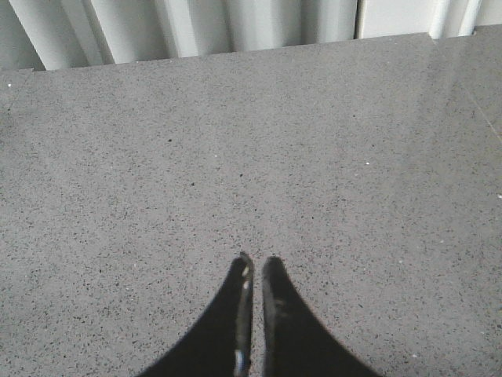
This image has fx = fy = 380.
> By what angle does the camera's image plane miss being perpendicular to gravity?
41°
